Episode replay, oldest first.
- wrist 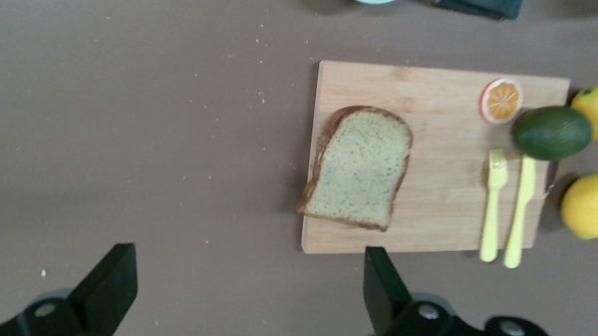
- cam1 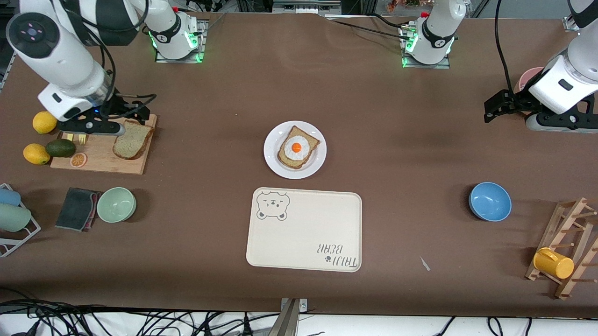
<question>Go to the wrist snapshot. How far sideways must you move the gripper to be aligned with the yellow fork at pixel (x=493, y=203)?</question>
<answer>right: 29.4 centimetres</answer>
